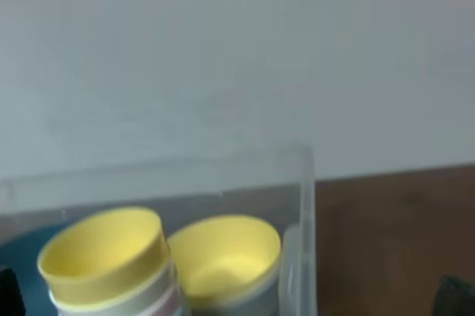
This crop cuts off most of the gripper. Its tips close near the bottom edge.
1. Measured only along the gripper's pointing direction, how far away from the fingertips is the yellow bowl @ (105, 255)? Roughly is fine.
15 centimetres ahead.
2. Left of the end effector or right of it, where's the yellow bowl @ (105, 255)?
For the yellow bowl @ (105, 255), it's left.
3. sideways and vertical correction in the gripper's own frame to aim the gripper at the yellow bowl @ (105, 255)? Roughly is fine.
Move 8 centimetres left and 11 centimetres down.
